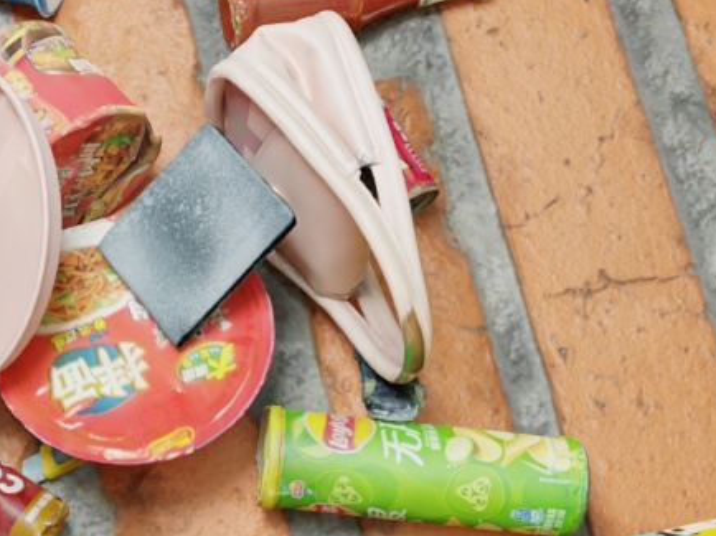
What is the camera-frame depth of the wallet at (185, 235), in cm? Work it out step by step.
Opposite edges: (253, 170), (135, 298)
Actual size across the line of sight ≈ 11.5 cm
Size in the image = √((253 − 135)² + (298 − 170)²) = 174 px
Focal length ≈ 1510 px
Depth = focal length × actual size ÷ size in the image = 1510 × 11.5 ÷ 174 = 99.8 cm
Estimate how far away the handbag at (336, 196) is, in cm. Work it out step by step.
Opposite edges: (259, 28), (404, 384)
Actual size across the line of sight ≈ 25.6 cm
Size in the image = √((404 − 259)² + (384 − 28)²) = 384 px
Depth = focal length × actual size ÷ size in the image = 1510 × 25.6 ÷ 384 = 100.7 cm
